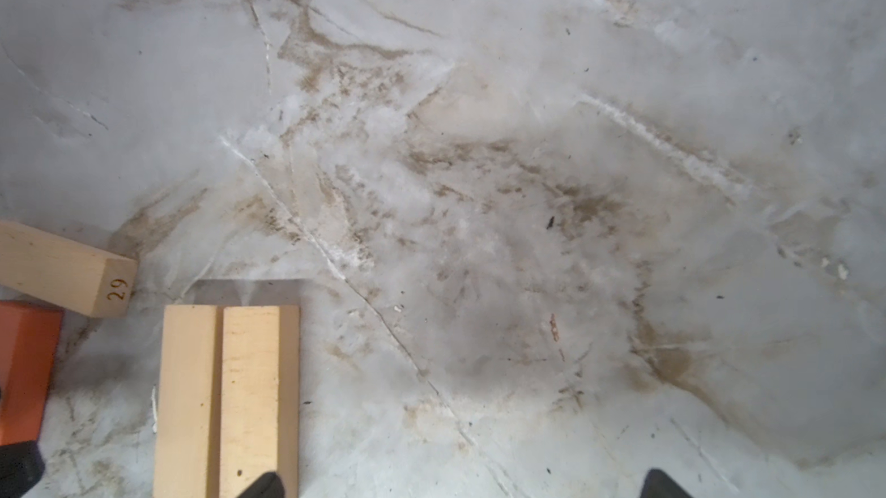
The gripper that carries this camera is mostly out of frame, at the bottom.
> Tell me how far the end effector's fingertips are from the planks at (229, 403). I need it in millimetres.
roughly 106 mm
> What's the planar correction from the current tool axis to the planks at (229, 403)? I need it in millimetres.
left by 90 mm; down by 22 mm
